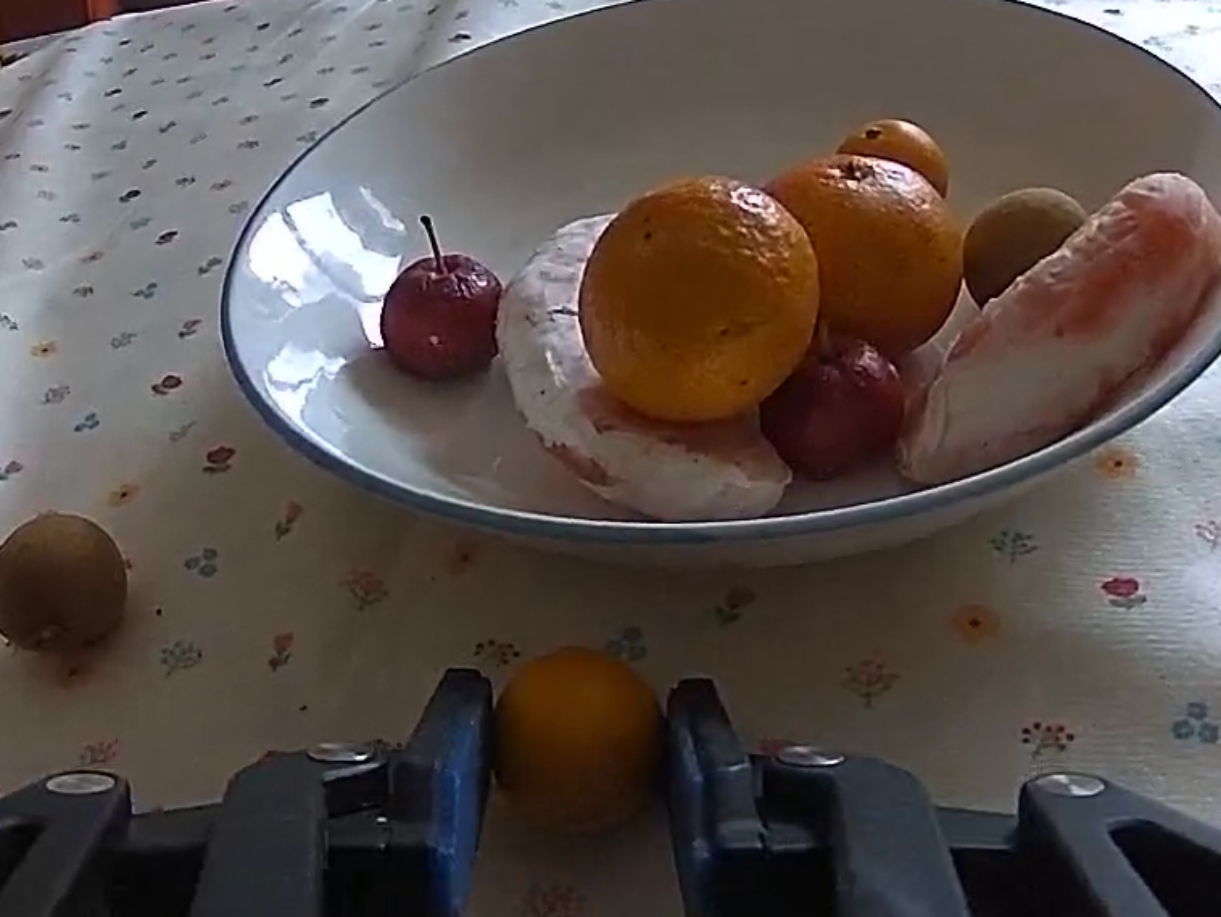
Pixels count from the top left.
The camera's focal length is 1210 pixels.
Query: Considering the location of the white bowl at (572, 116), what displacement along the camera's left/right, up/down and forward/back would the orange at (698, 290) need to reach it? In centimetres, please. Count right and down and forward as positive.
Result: (-2.0, -5.7, 11.9)
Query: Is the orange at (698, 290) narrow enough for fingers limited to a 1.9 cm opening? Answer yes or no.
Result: no
